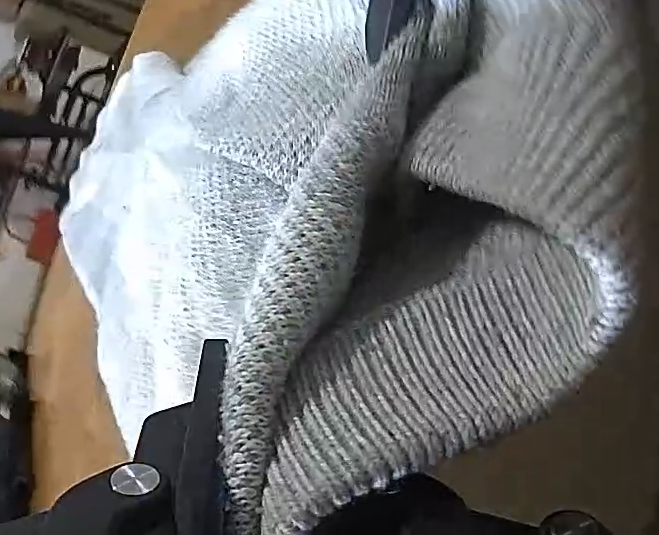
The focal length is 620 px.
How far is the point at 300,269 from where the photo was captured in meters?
0.093

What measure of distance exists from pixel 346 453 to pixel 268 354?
0.062 feet

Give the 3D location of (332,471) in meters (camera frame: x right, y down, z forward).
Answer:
(0.001, 0.029, 0.084)

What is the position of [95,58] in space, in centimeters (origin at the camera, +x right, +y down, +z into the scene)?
(-105.4, -94.0, 253.4)

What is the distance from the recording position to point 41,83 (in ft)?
8.488

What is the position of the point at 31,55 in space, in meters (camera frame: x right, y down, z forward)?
(-1.456, -1.027, 2.644)

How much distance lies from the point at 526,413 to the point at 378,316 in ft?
0.086

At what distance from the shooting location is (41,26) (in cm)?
260.2

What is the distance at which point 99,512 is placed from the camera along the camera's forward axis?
0.256 feet

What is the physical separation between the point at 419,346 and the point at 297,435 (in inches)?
0.85

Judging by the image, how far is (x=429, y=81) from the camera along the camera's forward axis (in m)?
0.100

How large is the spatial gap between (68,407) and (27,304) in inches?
84.71

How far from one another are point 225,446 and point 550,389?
4.9 centimetres

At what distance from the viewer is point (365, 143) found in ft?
0.312

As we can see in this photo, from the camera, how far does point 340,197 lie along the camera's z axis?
0.309ft

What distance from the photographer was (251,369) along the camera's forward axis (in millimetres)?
91

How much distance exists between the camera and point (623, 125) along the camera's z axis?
0.085m
